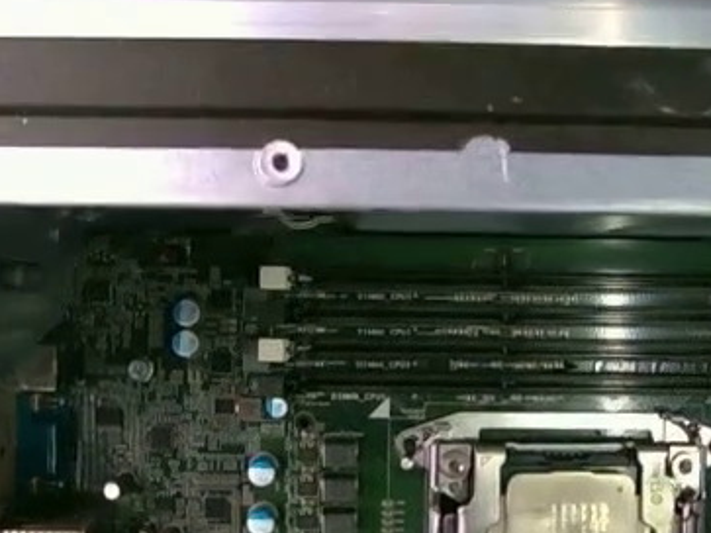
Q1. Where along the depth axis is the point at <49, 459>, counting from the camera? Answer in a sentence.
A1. It's about 223 mm away.

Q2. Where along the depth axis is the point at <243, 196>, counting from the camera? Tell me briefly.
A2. Estimated at 86 mm.

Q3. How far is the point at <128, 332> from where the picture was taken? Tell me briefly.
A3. Close to 231 mm.

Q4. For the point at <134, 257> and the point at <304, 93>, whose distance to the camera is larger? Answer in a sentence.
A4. The point at <134, 257> is further.

